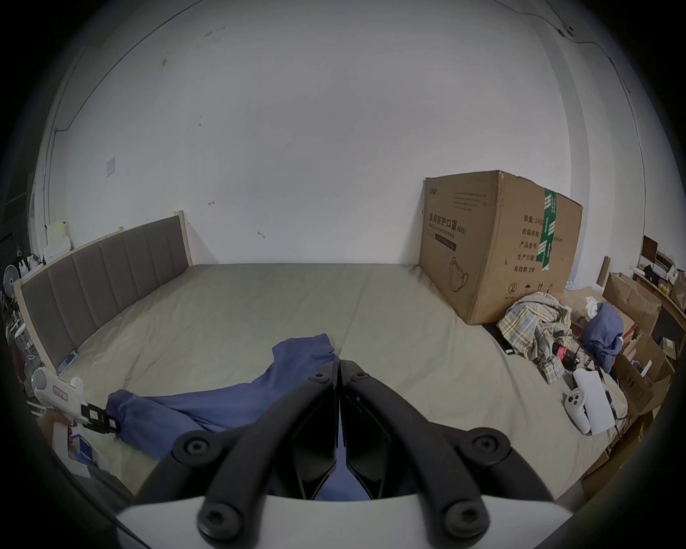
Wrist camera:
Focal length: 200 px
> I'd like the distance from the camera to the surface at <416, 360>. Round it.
46 centimeters
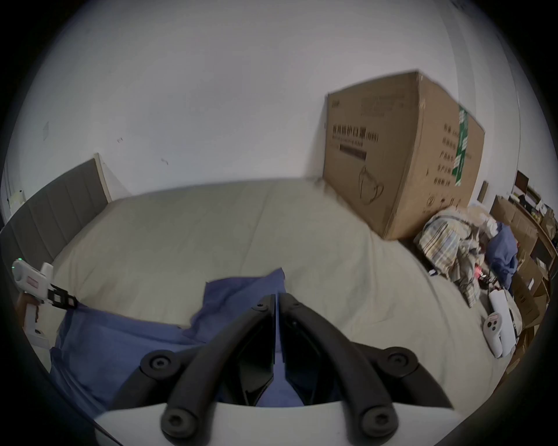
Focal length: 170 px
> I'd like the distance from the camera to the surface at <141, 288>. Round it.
27 centimeters
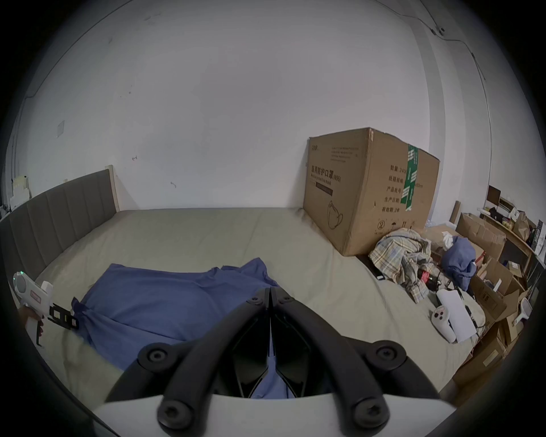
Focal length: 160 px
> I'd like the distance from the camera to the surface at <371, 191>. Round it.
50 centimeters
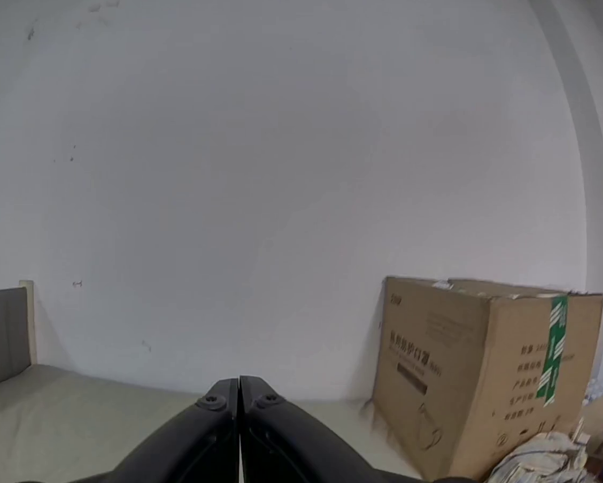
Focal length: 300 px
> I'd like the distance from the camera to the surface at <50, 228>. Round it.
98 centimeters
